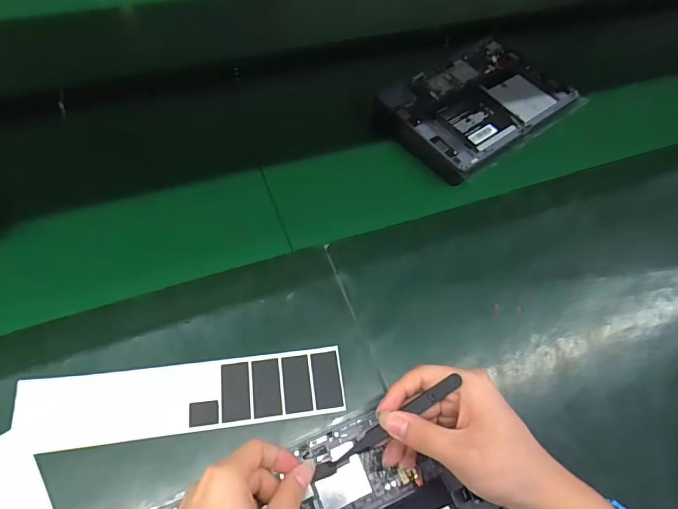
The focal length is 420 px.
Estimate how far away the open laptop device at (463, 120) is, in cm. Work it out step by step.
Endpoints: (371, 120), (581, 98)
Physical span ≈ 28.8 cm
Apparent span = √((581 - 371)² + (120 - 98)²) = 211 px
Distance from the camera = focal length × physical span / apparent span = 420 × 28.8 / 211 = 57.3 cm
